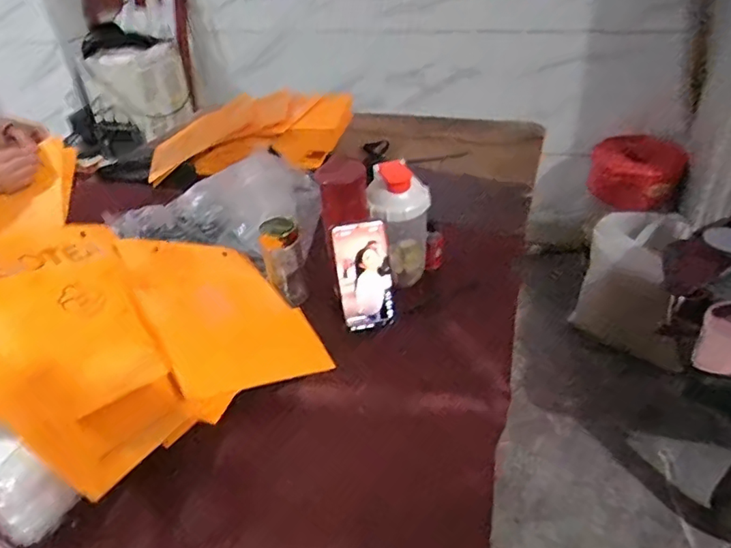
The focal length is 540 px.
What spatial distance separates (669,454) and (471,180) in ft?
2.84

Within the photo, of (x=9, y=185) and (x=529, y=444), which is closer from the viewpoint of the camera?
(x=9, y=185)

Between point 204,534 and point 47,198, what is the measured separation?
32.84 inches

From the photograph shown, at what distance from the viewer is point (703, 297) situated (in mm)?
1095

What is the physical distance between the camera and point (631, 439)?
55.85 inches

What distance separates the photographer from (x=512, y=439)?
134.5 cm

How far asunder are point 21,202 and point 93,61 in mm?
1247

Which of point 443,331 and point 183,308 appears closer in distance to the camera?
point 183,308

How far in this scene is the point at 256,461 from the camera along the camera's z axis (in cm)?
60.9

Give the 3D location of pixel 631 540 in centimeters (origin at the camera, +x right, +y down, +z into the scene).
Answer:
(61.0, 61.3, 123.8)

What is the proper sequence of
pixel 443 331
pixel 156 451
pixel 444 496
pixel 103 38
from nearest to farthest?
pixel 444 496 → pixel 156 451 → pixel 443 331 → pixel 103 38

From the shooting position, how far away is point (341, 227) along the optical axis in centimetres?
71.7

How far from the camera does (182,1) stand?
2189 millimetres

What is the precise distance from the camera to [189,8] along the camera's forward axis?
2201 millimetres

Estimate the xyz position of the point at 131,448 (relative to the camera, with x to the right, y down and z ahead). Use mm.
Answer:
(-246, 184, 567)

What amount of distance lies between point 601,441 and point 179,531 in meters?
1.18

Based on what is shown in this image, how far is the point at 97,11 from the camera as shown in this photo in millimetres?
2307

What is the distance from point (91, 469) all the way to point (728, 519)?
1.38 m

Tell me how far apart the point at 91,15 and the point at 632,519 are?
271.7cm

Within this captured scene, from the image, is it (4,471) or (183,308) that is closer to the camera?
(4,471)

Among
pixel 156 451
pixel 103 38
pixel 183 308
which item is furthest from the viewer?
pixel 103 38

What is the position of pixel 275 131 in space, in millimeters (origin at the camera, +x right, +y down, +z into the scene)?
(-197, -312, 1173)

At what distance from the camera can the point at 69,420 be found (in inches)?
21.58
